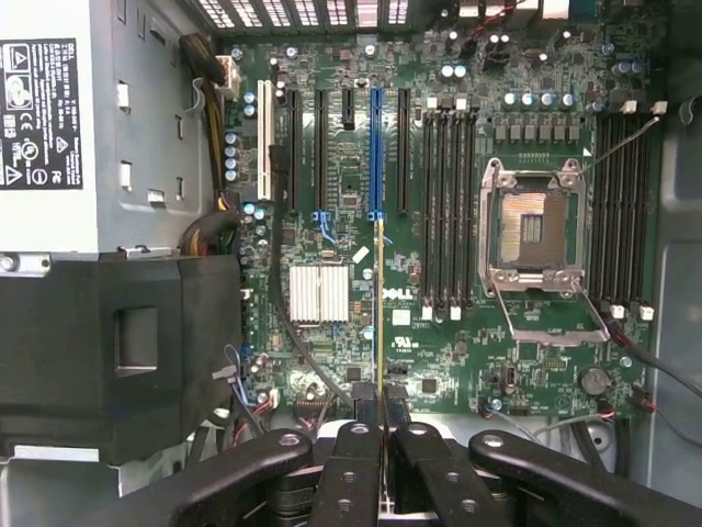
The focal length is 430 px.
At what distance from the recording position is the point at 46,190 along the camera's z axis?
0.190 metres

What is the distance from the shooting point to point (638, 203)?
0.310 m

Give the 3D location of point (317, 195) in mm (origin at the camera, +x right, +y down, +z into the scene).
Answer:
(-24, -54, 322)

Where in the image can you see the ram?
(380, 318)

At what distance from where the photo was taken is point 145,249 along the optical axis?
22.9 centimetres

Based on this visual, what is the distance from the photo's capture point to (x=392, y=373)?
0.335 metres

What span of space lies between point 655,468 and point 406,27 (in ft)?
1.220

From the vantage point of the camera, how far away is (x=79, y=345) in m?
0.192

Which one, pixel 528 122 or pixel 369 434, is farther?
pixel 528 122

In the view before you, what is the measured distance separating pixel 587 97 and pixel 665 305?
161 mm

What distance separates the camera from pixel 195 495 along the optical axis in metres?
0.079

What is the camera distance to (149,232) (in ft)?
0.774

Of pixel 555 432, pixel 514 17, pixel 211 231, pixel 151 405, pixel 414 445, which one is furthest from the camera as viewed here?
pixel 555 432

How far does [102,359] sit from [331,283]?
16.7 centimetres

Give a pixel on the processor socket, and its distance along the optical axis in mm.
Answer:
(534,231), 318 mm

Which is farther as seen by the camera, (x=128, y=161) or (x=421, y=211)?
(x=421, y=211)

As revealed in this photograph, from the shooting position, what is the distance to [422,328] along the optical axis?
1.087 ft

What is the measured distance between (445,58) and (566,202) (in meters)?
0.138

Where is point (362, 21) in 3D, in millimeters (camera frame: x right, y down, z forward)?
(9, -174, 301)
